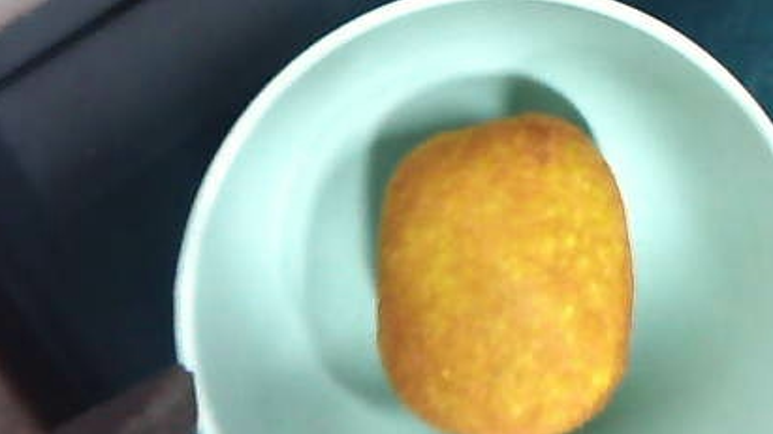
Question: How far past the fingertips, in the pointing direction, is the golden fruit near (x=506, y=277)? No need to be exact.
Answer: 5 centimetres.

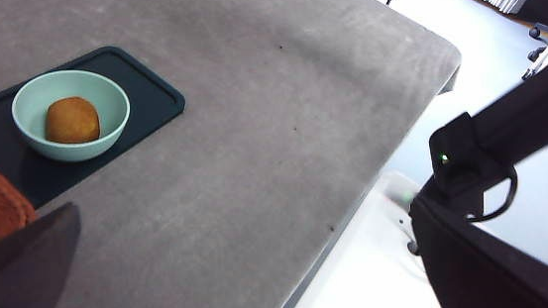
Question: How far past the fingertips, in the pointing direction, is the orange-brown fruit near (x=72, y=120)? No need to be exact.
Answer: 36 centimetres.

